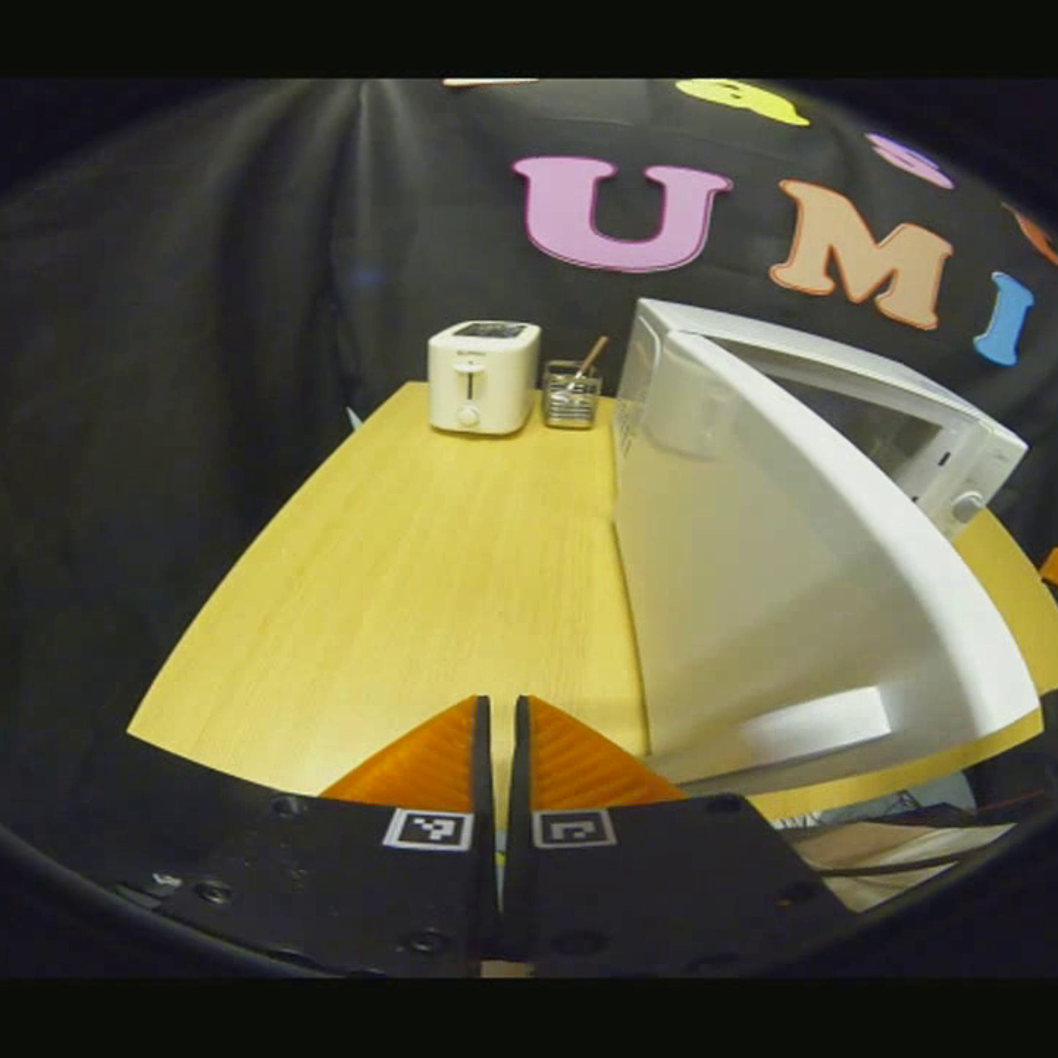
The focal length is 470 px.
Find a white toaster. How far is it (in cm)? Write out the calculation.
Position in the image: (484, 376)
Edges: (426, 378), (534, 378)
Span in the image = 534 − 426 = 108 px
Actual span ≈ 13.4 cm
Depth = focal length × actual span ÷ span in the image = 470 × 13.4 ÷ 108 = 58.3 cm
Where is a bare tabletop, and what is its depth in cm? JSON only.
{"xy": [403, 588], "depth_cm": 37.6}
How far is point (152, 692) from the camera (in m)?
0.255
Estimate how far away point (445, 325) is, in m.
0.701
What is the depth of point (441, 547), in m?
0.423
